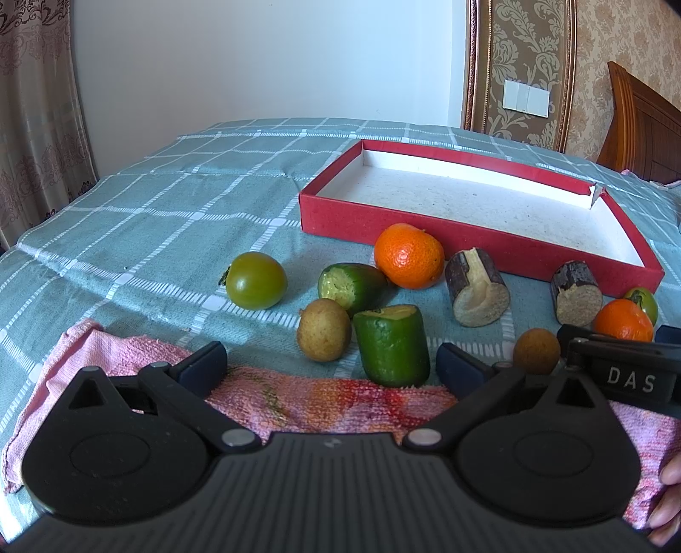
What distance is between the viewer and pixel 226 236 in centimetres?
25.0

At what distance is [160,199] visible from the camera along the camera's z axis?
1.071ft

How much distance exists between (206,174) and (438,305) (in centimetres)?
33.6

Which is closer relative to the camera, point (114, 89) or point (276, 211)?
point (276, 211)

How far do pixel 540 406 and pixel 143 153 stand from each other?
1.124 meters

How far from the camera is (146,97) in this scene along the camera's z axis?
752 millimetres

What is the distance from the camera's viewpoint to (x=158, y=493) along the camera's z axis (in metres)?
0.039

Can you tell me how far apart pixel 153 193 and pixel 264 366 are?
0.304 m

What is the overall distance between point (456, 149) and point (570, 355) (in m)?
0.444

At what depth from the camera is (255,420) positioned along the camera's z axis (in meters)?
0.109

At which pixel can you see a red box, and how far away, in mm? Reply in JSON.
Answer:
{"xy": [454, 238], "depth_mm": 202}

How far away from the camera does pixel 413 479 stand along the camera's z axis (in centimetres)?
4.8

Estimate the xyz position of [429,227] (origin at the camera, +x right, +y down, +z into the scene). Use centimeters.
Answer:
(6.5, -2.8, 20.4)

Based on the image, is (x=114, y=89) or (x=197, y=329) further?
(x=114, y=89)

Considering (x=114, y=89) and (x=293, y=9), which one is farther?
(x=114, y=89)

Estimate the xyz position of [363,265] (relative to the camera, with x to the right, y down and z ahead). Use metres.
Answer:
(0.018, -0.002, 0.176)

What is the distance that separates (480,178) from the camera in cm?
33.4

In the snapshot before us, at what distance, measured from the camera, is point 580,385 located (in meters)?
0.069

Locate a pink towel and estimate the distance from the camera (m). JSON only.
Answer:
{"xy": [298, 400], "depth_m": 0.119}
